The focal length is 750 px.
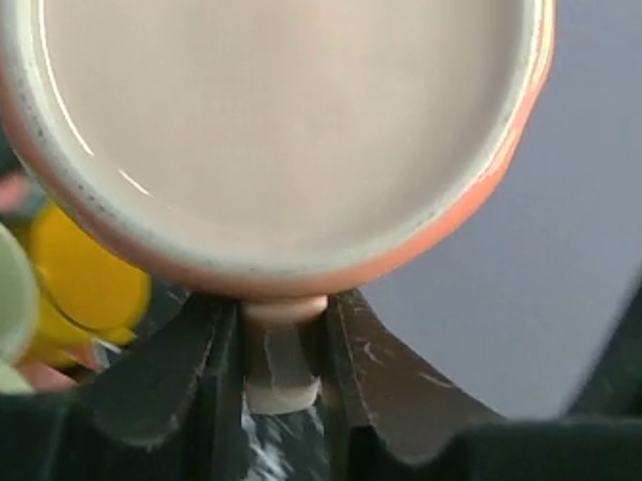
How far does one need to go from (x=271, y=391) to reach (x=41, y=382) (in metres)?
0.395

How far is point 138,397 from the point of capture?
0.080 meters

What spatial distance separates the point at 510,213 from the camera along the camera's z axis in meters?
0.863

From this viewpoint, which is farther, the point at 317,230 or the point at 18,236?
the point at 18,236

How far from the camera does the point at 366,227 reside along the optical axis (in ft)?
0.359

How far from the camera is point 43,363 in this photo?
0.474 meters

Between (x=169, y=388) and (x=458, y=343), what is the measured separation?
0.837 m

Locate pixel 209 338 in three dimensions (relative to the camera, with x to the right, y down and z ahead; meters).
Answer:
(-0.015, 0.013, 0.102)

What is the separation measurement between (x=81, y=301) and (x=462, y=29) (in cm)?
35.4

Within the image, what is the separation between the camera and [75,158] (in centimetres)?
10.3

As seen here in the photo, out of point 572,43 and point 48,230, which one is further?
point 572,43

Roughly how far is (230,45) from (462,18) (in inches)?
1.33

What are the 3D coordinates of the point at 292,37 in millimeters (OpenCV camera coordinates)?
(-4, -29, 104)

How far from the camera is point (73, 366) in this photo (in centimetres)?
49.4

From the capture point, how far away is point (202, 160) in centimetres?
10.6

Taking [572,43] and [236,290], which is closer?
[236,290]

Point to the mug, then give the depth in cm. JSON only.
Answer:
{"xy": [275, 4], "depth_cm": 10.3}

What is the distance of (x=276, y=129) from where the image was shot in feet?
0.349
